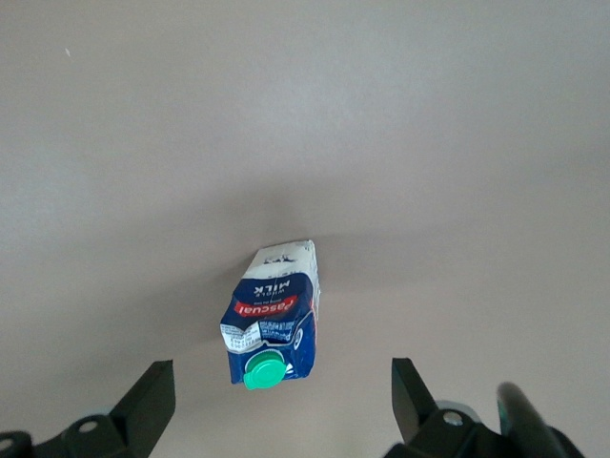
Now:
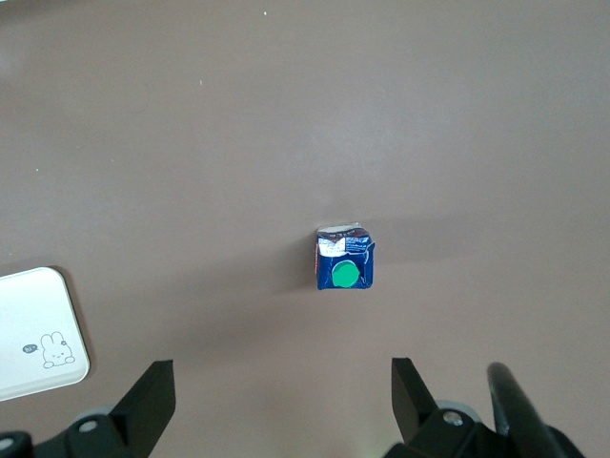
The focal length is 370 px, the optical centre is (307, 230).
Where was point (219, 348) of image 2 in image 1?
hidden
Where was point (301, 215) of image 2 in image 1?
[235, 233]
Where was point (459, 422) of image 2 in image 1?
on the gripper
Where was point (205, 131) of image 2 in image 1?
[86, 124]
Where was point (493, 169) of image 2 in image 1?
[489, 157]
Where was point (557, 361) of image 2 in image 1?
[561, 385]
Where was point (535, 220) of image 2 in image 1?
[541, 222]
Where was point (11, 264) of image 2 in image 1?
out of view
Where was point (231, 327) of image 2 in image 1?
hidden
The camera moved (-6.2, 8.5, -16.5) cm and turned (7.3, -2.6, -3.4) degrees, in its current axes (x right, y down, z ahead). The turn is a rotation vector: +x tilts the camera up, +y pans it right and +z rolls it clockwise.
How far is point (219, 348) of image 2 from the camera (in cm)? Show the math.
Same point in image 1: hidden, so can't triangulate
Depth by eye: about 66.1 cm
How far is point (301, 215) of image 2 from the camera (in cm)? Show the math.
Same point in image 1: (235, 233)
Lens distortion: small
With the camera's turn undone = (235, 233) rotated by (-7.3, 2.6, 3.4) degrees = (250, 276)
Disparity in y = 276 - 215 = 61 px
Pixels from centre = 276 - 230 = 46 px
Depth = (focal length * move down - pixels from centre * move ahead) / disparity = (370 * 8.5 - 46 * (-16.5)) / 61 = (3145 - (-759)) / 61 = 3904 / 61 = 64.0 cm
